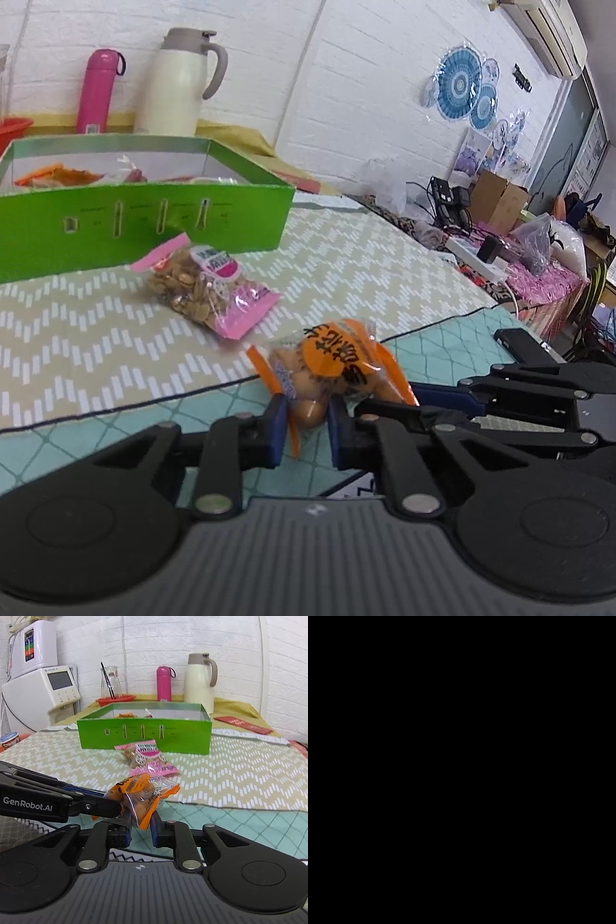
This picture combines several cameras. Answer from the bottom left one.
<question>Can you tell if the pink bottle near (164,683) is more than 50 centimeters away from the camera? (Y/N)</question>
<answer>Y.</answer>
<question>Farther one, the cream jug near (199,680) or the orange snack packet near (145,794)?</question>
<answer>My answer is the cream jug.</answer>
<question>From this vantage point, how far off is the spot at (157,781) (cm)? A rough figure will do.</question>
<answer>It's 16 centimeters away.</answer>
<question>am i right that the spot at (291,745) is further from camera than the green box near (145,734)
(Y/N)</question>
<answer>Y.</answer>
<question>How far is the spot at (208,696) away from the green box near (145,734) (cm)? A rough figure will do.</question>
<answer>~46 centimeters</answer>
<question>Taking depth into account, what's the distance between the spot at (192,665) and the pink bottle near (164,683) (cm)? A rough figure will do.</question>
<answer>~15 centimeters</answer>
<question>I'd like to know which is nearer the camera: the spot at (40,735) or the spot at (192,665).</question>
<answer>The spot at (40,735), it seems.</answer>
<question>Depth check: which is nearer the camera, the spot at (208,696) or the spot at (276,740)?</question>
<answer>Pretty sure it's the spot at (276,740).</answer>
